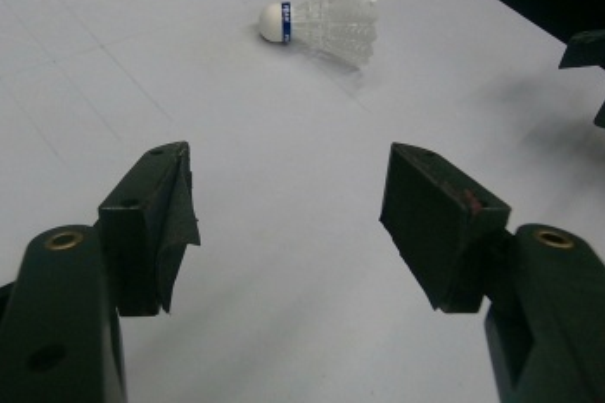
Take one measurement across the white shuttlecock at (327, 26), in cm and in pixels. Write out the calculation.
Physical size: about 7.8 cm
Endpoints: (260, 26), (374, 26)
Apparent size = 374 - 260 = 114 px
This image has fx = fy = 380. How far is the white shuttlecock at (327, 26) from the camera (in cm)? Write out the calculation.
Distance from the camera = focal length * physical size / apparent size = 380 * 7.8 / 114 = 26.0 cm
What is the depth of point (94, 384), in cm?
4.7
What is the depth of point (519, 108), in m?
0.309
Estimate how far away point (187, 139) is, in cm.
21.3
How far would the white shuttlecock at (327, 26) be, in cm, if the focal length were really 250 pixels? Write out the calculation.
Distance from the camera = focal length * physical size / apparent size = 250 * 7.8 / 114 = 17.1 cm
